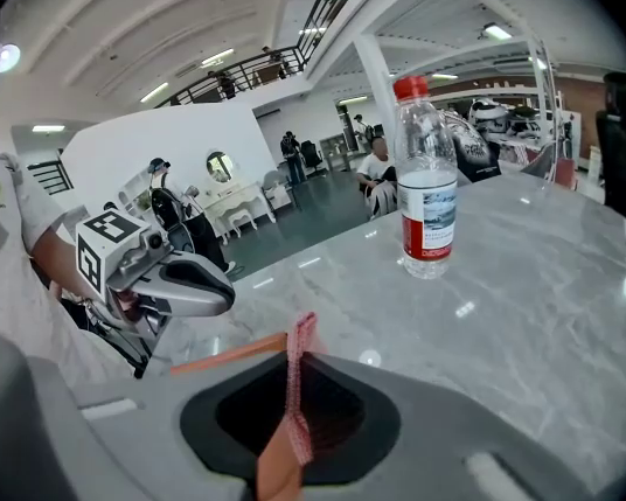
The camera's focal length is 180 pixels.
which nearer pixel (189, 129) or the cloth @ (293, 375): cloth @ (293, 375)
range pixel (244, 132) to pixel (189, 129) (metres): 0.94
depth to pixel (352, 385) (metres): 0.06
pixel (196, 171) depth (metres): 2.52
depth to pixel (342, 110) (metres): 3.83
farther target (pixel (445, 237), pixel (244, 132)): pixel (244, 132)
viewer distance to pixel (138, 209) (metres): 2.33
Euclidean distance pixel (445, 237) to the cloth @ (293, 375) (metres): 0.20
